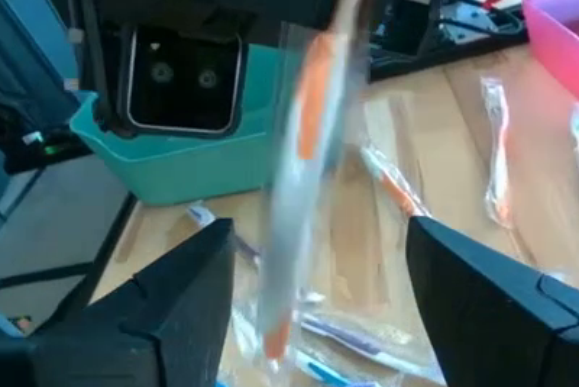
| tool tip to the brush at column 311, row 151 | 0.025 metres |
